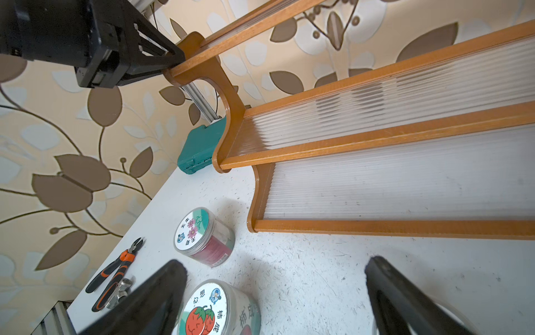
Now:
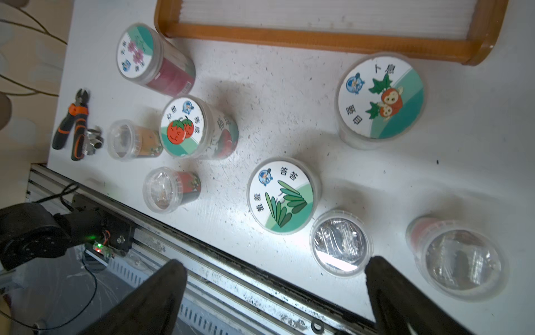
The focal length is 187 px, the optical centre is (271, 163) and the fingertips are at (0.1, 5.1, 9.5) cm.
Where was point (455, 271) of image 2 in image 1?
out of view
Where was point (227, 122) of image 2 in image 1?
[250, 314]
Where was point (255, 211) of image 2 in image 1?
out of view
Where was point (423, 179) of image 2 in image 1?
out of view
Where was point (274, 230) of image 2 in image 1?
out of view
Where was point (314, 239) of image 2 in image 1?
out of view
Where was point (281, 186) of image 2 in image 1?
out of view
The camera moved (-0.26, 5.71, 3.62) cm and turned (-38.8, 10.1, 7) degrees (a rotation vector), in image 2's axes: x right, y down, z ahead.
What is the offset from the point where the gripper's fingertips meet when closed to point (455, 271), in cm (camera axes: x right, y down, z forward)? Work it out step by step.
In image 1: out of view, so can't triangulate
Estimated depth ≈ 18.2 cm
Right of the camera ≈ 17.9 cm
Down from the camera ≈ 9.8 cm
Offset = (right, down, depth) − fingertips = (17.9, 9.8, 18.2) − (0.1, 5.1, 9.5) = (17.8, 4.7, 8.7) cm
Would the fingertips close on that exact spot? no
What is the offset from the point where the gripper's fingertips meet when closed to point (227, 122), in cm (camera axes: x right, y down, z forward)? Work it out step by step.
In image 1: (250, 314)
Lens distortion: small, but non-square pixels can throw off triangulation
Estimated depth ≈ 29.5 cm
Right of the camera ≈ -7.0 cm
Down from the camera ≈ -6.1 cm
Offset = (right, down, depth) − fingertips = (-7.0, -6.1, 29.5) − (0.1, 5.1, 9.5) = (-7.1, -11.2, 20.0) cm
Would the fingertips close on that exact spot? no
